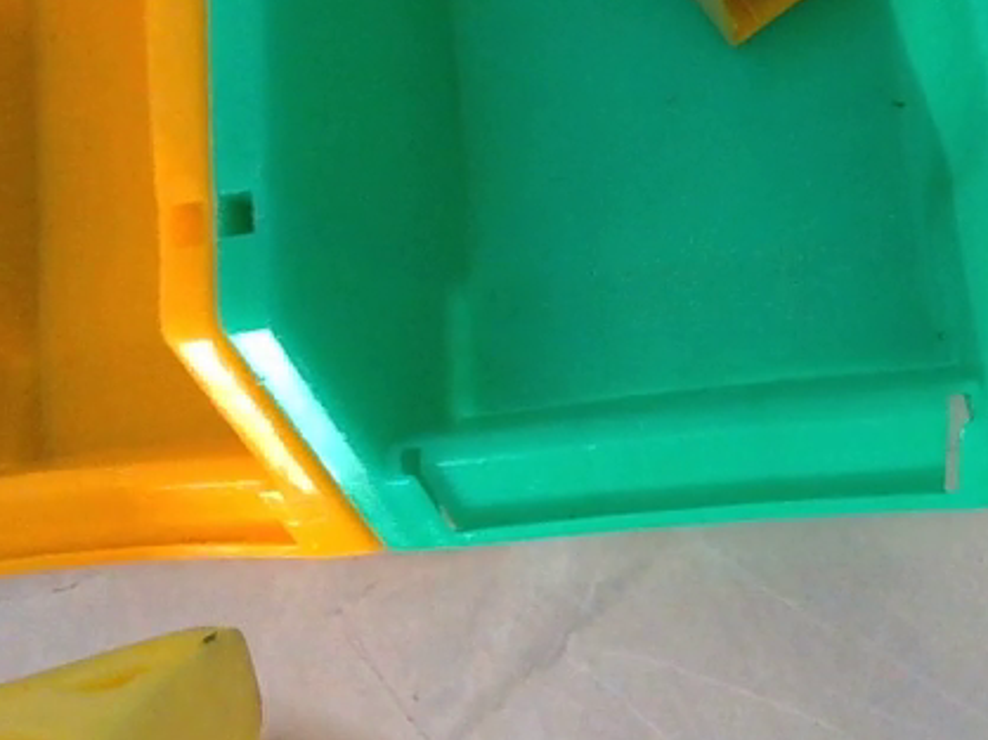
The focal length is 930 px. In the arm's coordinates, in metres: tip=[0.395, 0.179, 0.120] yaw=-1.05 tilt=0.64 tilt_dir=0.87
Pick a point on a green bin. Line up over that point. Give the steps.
Green bin: at (580, 265)
Going straight down, the gripper lands at: (749, 557)
Offset right in the picture: about -0.035 m
Offset up in the picture: about 0.062 m
Picture right, in the arm's axes = (cos(yaw), sin(yaw)) = (cos(-1.05), sin(-1.05)) = (0.498, -0.867)
Picture up, in the arm's axes = (-sin(yaw), cos(yaw)) = (0.867, 0.498)
Move = offset right * picture right + offset up * picture up = -0.035 * (0.498, -0.867) + 0.062 * (0.867, 0.498) = (0.036, 0.061) m
Goal = tip + move = (0.395, 0.179) + (0.036, 0.061) = (0.431, 0.240) m
Distance to move = sqrt(0.036^2 + 0.061^2) = 0.071 m
Lined up before the move (within 0.02 m)? 0.071 >= 0.02, so no
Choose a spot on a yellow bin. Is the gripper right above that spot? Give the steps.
Yellow bin: at (43, 436)
Going straight down, the gripper lands at: (749, 557)
Offset right in the picture: about -0.177 m
Offset up in the picture: about 0.027 m
Picture right, in the arm's axes = (cos(yaw), sin(yaw)) = (cos(-1.05), sin(-1.05)) = (0.498, -0.867)
Picture up, in the arm's axes = (-sin(yaw), cos(yaw)) = (0.867, 0.498)
Move = offset right * picture right + offset up * picture up = -0.177 * (0.498, -0.867) + 0.027 * (0.867, 0.498) = (-0.065, 0.167) m
Goal = tip + move = (0.395, 0.179) + (-0.065, 0.167) = (0.330, 0.346) m
Distance to move = sqrt((-0.065)^2 + 0.167^2) = 0.179 m
Lined up (within 0.02 m)? 0.179 >= 0.02, so no
